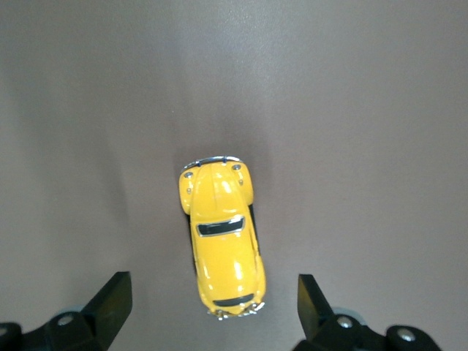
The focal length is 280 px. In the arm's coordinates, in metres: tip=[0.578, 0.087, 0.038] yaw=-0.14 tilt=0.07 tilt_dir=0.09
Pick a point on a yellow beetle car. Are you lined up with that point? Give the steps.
Yellow beetle car: pixel (221, 240)
Spot straight below the gripper: (217, 272)
Gap right in the picture ≈ 0.003 m
Gap up in the picture ≈ 0.020 m
Picture right, in the arm's axes = (cos(yaw), sin(yaw)) = (cos(-0.14), sin(-0.14)) = (0.990, -0.140)
Picture up, in the arm's axes = (-sin(yaw), cos(yaw)) = (0.140, 0.990)
Move = gap right · picture right + gap up · picture up = 0.003 · (0.990, -0.140) + 0.020 · (0.140, 0.990) = (0.006, 0.019) m
New position = tip + move = (0.578, 0.087) + (0.006, 0.019) = (0.584, 0.106) m
Distance to move = √(0.006² + 0.019²) = 0.01992 m
Lined up (within 0.02 m)? 0.01992 < 0.02, so yes
